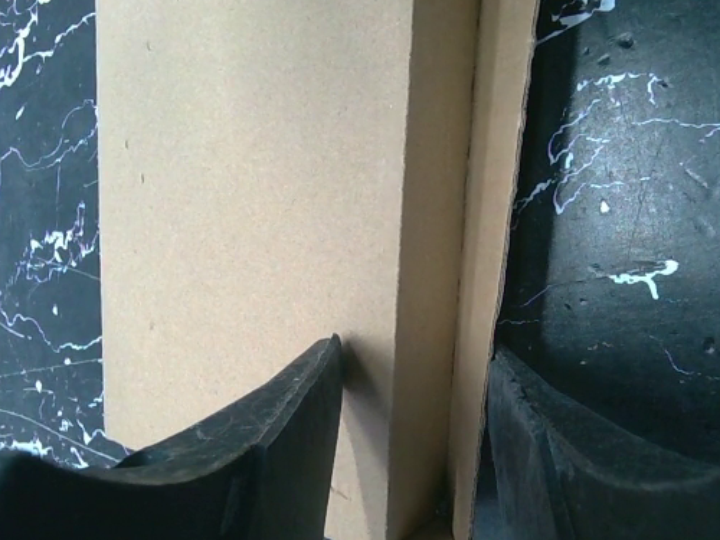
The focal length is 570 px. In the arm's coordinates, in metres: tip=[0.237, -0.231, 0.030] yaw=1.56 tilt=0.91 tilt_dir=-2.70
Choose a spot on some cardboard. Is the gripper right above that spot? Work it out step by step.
Cardboard: pixel (291, 200)
Going straight down, the gripper lands at: (413, 359)
Error right in the image ≈ -0.032 m
Error up in the image ≈ 0.042 m
Image right, in the arm's axes = (cos(yaw), sin(yaw)) = (cos(1.56), sin(1.56)) = (0.011, 1.000)
Image up, in the arm's axes = (-sin(yaw), cos(yaw)) = (-1.000, 0.011)
Move = error right × image right + error up × image up = -0.032 × (0.011, 1.000) + 0.042 × (-1.000, 0.011) = (-0.042, -0.032) m
Target = tip + move = (0.237, -0.231) + (-0.042, -0.032) = (0.195, -0.263) m
Distance to move = √((-0.042)² + (-0.032)²) = 0.053 m
Lined up (within 0.02 m)? 0.053 ≥ 0.02, so no
